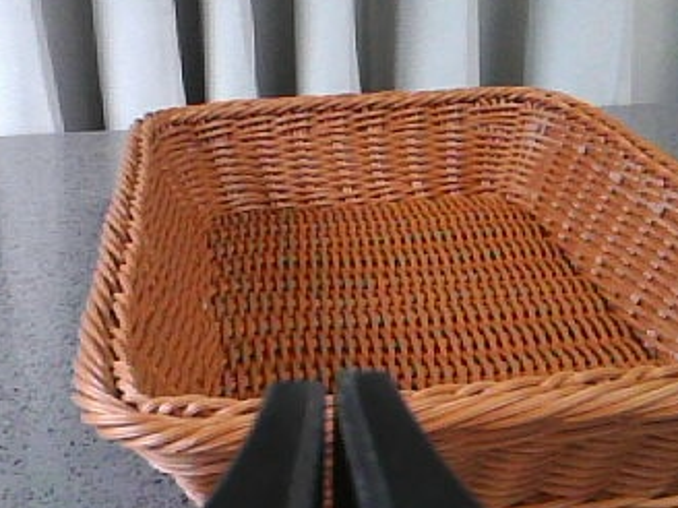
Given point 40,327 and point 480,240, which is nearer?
point 40,327

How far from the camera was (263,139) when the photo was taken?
54.8 centimetres

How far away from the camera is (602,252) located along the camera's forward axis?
45.4 centimetres

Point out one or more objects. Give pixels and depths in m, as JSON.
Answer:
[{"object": "empty brown wicker basket", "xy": [511, 411], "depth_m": 0.252}]

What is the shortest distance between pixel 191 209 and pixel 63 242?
78mm

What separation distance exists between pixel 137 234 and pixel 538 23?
0.47 m

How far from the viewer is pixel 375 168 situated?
558 mm

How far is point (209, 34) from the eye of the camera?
2.379ft

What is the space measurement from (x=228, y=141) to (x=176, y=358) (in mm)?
224

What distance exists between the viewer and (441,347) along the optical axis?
0.40m

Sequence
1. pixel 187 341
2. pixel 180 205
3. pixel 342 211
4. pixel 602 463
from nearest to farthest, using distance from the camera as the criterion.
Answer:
1. pixel 602 463
2. pixel 187 341
3. pixel 180 205
4. pixel 342 211

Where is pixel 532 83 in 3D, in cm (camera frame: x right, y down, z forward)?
(14.9, -13.2, 77.4)

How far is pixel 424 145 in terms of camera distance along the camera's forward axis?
1.842ft

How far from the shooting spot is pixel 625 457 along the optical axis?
0.29 meters

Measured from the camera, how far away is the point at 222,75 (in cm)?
73.3

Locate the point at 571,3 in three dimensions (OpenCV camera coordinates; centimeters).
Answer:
(17.4, -18.7, 74.6)

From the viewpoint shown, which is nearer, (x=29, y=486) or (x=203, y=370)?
(x=29, y=486)

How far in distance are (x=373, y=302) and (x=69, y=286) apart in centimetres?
15.0
